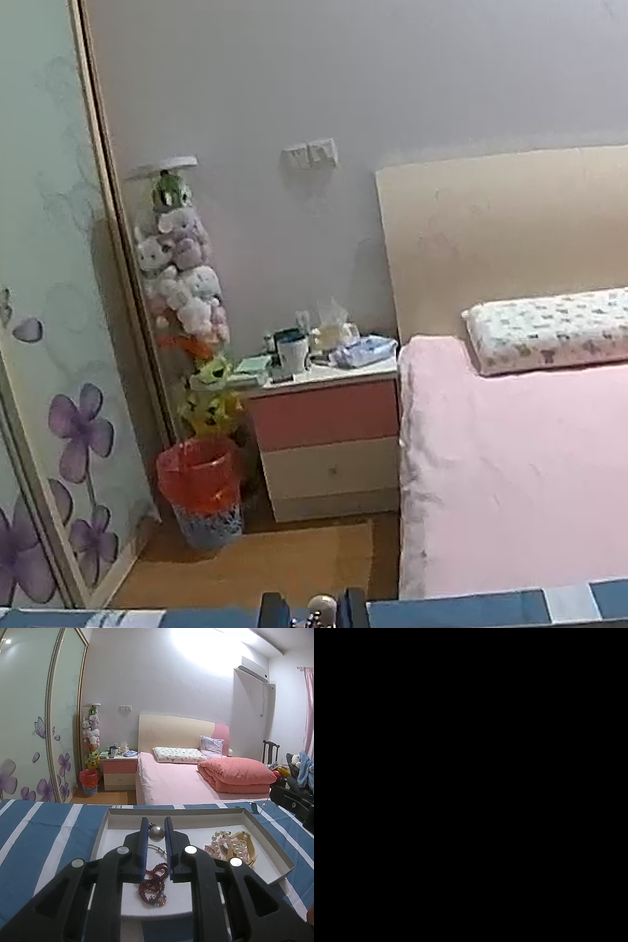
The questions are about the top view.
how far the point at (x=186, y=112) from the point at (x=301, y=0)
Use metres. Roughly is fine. 0.5
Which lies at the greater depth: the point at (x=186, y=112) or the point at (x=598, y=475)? point at (x=186, y=112)
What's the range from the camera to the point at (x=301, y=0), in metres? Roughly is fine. 2.1
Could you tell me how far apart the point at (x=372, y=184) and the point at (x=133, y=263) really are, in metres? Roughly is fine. 0.8
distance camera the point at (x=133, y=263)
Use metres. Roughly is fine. 2.2
